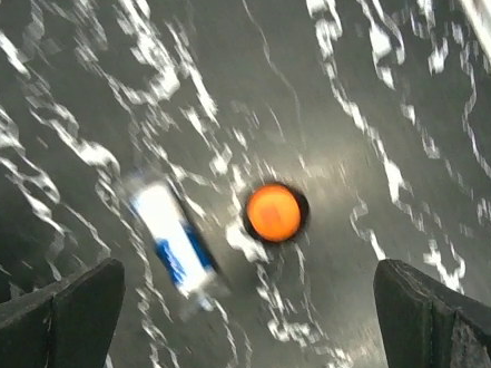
The remaining forward travel before the fingers are even with the orange cap at (273, 206) is 0.08 m.
The left/right gap between the gripper fingers and the orange cap at (273, 206) measures 0.01 m right.
